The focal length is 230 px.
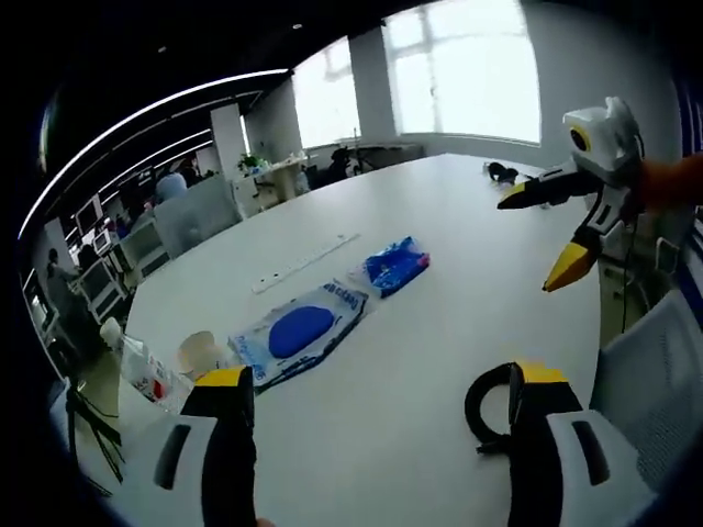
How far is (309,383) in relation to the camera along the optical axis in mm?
263

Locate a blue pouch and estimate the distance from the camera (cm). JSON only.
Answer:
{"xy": [392, 264], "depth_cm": 43.6}

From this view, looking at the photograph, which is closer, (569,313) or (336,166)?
(569,313)

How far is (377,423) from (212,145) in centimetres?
664.9

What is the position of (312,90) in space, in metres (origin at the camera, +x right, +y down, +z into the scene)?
(-1.066, -3.147, 3.061)

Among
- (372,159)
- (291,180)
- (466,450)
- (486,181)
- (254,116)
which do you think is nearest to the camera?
(466,450)

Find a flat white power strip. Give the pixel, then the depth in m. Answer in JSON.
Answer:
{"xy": [302, 261], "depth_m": 0.519}

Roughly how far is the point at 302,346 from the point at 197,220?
106.6cm

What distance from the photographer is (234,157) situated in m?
4.20

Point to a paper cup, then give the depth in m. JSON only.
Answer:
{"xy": [202, 354], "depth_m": 0.219}

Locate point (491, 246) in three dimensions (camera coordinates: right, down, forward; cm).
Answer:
(26.3, -5.4, 47.1)

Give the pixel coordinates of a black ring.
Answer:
[489, 405]

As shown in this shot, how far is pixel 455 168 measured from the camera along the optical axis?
1.21 m

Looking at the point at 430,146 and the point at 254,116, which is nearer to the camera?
the point at 430,146

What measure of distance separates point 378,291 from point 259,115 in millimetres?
6356

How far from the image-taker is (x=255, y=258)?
571 mm

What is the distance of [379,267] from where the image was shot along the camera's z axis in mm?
420

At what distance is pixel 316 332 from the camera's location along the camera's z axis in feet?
1.06

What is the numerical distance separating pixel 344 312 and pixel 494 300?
0.24 metres

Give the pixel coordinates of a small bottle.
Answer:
(137,368)

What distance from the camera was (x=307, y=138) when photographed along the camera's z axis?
3.80 m

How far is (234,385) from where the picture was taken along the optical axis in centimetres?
7.9
